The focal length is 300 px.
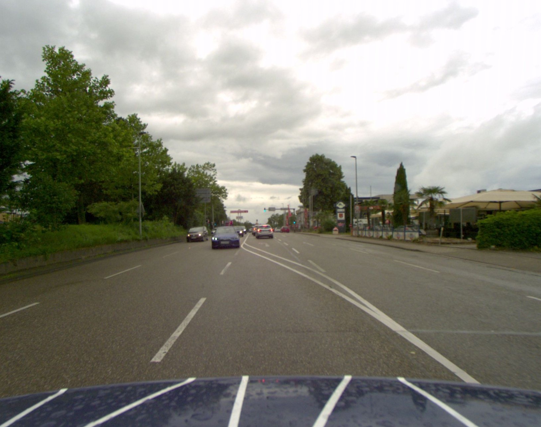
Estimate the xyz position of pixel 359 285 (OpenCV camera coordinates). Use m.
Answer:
(2.35, 1.92, 8.26)

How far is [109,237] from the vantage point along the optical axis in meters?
17.8

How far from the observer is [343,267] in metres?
11.6

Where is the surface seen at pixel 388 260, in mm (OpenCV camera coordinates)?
(5259, 2110, 14073)

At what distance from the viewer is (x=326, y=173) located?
2789 inches

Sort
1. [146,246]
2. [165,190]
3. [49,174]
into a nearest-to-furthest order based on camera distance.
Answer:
[49,174] < [146,246] < [165,190]

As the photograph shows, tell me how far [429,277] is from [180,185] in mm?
32952

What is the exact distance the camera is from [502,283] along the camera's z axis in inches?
352

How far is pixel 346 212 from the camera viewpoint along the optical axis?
4731 centimetres

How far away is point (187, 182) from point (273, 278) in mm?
31352

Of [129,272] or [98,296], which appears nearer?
[98,296]

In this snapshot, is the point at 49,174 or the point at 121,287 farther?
the point at 49,174

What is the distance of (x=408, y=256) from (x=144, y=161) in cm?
2208

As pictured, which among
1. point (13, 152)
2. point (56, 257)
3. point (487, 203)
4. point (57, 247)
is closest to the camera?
point (13, 152)

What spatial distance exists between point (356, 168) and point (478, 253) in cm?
1848

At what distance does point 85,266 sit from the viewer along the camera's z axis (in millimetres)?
13103

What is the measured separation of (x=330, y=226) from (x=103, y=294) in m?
43.4

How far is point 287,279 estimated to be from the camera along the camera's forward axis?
9.11 m

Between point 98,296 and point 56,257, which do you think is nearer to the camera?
point 98,296

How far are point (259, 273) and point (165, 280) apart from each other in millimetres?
3073

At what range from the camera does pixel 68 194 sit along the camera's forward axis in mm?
13104

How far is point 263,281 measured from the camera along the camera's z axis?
878 centimetres

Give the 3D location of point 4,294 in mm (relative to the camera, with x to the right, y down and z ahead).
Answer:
(-7415, 2252, 7772)
